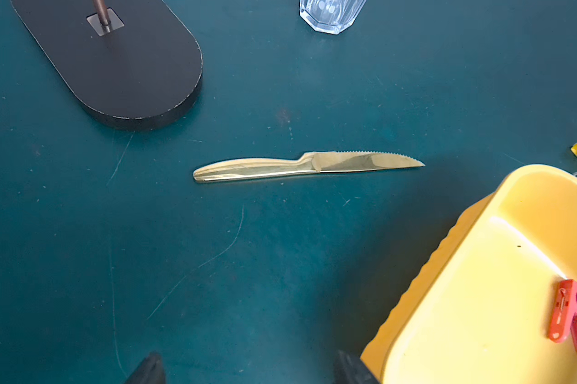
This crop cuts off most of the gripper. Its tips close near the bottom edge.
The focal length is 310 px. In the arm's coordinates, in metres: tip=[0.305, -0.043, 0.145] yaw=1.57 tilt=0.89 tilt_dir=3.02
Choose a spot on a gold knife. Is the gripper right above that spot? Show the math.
Gold knife: pixel (318, 162)
Where the gripper would land: (228, 357)
Error right in the picture ≈ 0.077 m
Error up in the picture ≈ 0.151 m
Picture right, in the arm's axes = (cos(yaw), sin(yaw)) = (cos(1.57), sin(1.57)) = (0.001, 1.000)
Picture up, in the arm's axes = (-sin(yaw), cos(yaw)) = (-1.000, 0.001)
Move = error right × picture right + error up × picture up = 0.077 × (0.001, 1.000) + 0.151 × (-1.000, 0.001) = (-0.151, 0.077) m
Target = tip + move = (0.305, -0.043) + (-0.151, 0.077) = (0.154, 0.034) m
Distance to move = √((-0.151)² + 0.077²) = 0.169 m
Lined up (within 0.02 m)? 0.169 ≥ 0.02, so no
